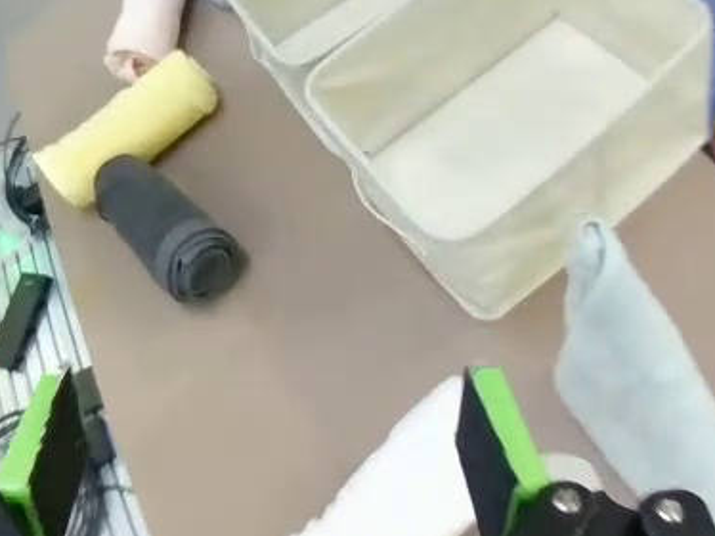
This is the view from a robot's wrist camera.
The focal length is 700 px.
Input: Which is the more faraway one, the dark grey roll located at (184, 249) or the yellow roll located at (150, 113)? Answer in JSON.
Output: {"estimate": "yellow roll"}
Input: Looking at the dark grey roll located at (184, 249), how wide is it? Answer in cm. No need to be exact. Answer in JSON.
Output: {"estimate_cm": 7}
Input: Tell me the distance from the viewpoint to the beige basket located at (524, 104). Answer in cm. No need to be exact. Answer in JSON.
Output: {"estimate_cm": 63}
